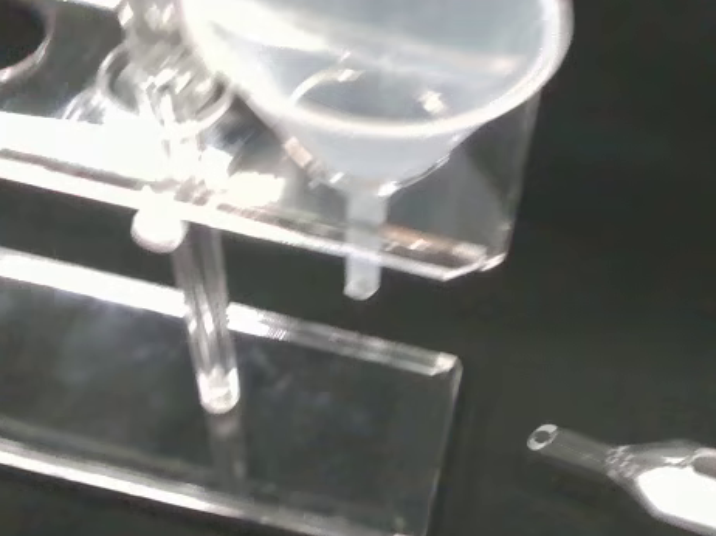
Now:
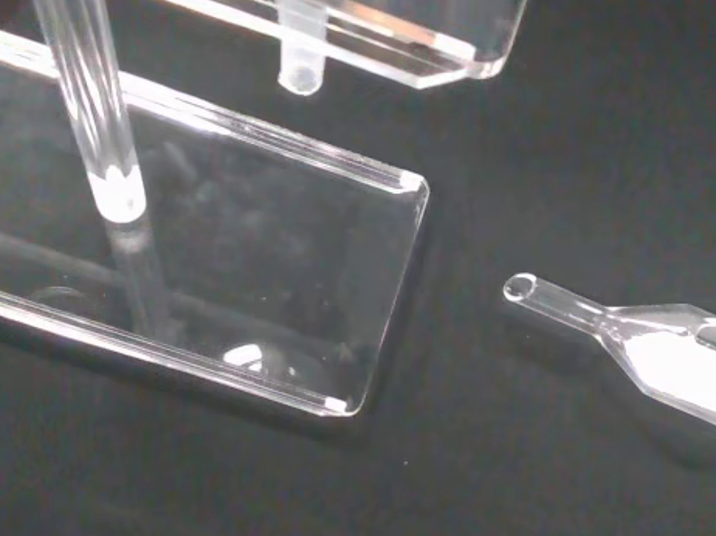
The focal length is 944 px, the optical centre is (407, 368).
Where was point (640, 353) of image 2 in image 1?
[649, 485]
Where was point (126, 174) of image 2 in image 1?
[226, 374]
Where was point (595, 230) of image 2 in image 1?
[599, 388]
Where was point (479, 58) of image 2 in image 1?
[489, 254]
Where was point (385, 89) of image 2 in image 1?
[418, 294]
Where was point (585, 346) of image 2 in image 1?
[603, 482]
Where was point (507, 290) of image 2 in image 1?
[531, 442]
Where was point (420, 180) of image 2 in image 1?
[454, 359]
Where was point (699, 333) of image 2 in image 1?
[694, 464]
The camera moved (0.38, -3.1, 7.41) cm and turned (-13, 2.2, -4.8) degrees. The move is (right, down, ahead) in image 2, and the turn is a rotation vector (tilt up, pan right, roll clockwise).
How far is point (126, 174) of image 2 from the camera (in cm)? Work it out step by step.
Match in image 1: (226, 374)
Lens distortion: small
Without the rotation = (226, 374) rotated by (13, -2.2, 4.8) degrees = (192, 138)
Disparity in x = 192 − 126 = 66 px
Pixels from centre = 192 − 407 = -215 px
Depth = (focal length × move right − pixels from centre × move ahead) / disparity = (944 × 0.38 − (-215) × 7.41) / 66 = (358.72 − (-1593.15)) / 66 = 1951.87 / 66 = 29.6 cm
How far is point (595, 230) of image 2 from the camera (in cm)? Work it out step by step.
Match in image 1: (599, 388)
Lens distortion: small
Without the rotation = (599, 388) rotated by (13, -2.2, 4.8) degrees = (571, 187)
Disparity in y = 187 − 230 = -43 px
Pixels from centre = 187 − 368 = -181 px
Depth = (focal length × move down − pixels from centre × move ahead) / disparity = (944 × (-3.1) − (-181) × 7.41) / (-43) = (-2926.4 − (-1341.21)) / (-43) = -1585.19 / (-43) = 36.9 cm
